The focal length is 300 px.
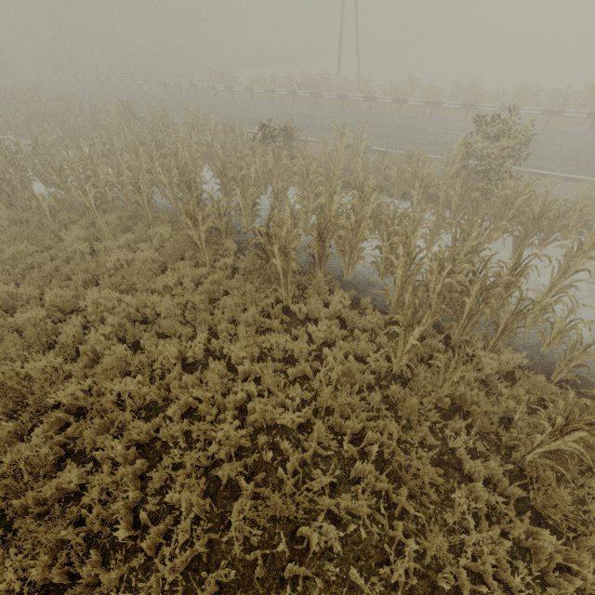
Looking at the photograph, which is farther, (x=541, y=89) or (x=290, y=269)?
(x=541, y=89)

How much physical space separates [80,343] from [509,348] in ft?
27.6

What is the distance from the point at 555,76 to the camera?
34188 millimetres

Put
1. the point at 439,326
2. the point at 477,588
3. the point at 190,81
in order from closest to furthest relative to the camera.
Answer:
the point at 477,588 < the point at 439,326 < the point at 190,81

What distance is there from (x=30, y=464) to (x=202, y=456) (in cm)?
268

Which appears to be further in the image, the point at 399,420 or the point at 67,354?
the point at 67,354

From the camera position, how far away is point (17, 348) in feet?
18.8

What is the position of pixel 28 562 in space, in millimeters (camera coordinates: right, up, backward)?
(-3062, -3020, -3385)

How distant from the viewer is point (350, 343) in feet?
18.7

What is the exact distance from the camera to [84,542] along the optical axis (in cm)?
382

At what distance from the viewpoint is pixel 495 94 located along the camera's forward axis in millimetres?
19484

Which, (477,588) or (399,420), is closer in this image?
(477,588)

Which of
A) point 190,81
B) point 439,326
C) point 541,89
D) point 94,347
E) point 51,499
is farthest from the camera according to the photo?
point 190,81

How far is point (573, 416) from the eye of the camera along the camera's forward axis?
3.51 m

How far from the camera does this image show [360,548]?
371 centimetres

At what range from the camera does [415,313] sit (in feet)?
20.8

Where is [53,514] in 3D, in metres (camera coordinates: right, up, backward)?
(-3.02, -2.68, -3.68)

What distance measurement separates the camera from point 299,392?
4.92 metres
